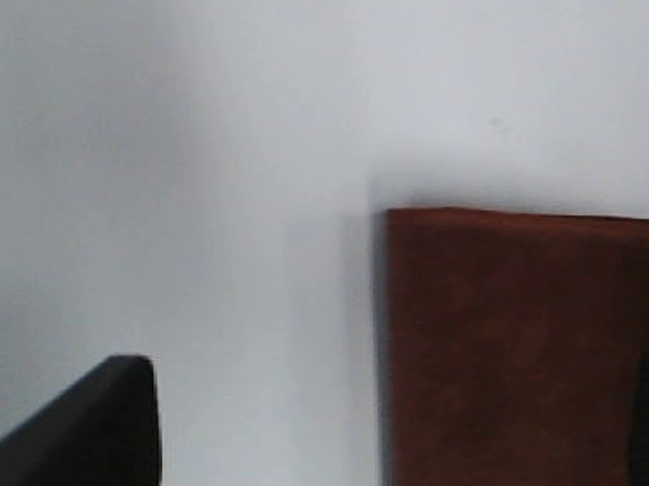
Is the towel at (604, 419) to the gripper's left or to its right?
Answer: right
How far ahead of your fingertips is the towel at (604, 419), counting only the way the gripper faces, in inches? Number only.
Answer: 5.6
